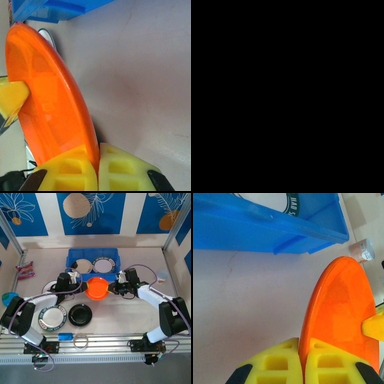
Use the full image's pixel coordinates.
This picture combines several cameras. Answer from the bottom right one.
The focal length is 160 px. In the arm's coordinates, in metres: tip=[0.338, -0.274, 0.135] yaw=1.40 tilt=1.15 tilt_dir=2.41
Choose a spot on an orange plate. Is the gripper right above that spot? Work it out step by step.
Orange plate: pixel (341, 308)
Going straight down, the gripper lands at: (219, 352)
Offset right in the image: about 0.061 m
Offset up in the image: about 0.039 m
Image right, in the arm's axes = (cos(yaw), sin(yaw)) = (cos(1.40), sin(1.40)) = (0.170, 0.985)
Image up, in the arm's axes = (-sin(yaw), cos(yaw)) = (-0.985, 0.170)
Move = offset right * image right + offset up * image up = 0.061 * (0.170, 0.985) + 0.039 * (-0.985, 0.170) = (-0.028, 0.067) m
Goal = tip + move = (0.338, -0.274) + (-0.028, 0.067) = (0.310, -0.207) m
Length of the move = sqrt((-0.028)^2 + 0.067^2) = 0.073 m
Lined up (within 0.02 m)? 0.073 >= 0.02, so no
